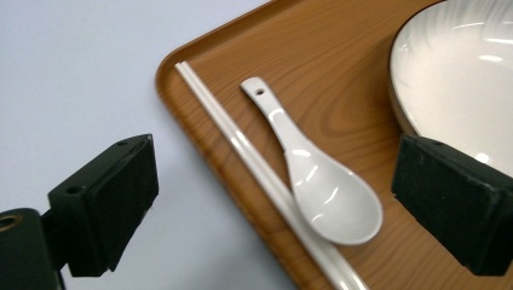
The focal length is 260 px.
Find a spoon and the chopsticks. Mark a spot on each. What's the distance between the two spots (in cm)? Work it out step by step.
Spoon: at (315, 173), depth ~ 16.2 cm
Chopsticks: at (260, 168), depth ~ 17.2 cm
Difference across the image ~ 3.4 cm
Depth difference = 17.2 - 16.2 = 1.0 cm
Straight-line distance = sqrt(difference across the image**2 + depth difference**2) = sqrt(3.4**2 + 1.0**2) = 3.5 cm
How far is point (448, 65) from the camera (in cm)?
21.4
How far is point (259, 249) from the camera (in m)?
0.16
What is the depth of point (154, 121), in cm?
19.1
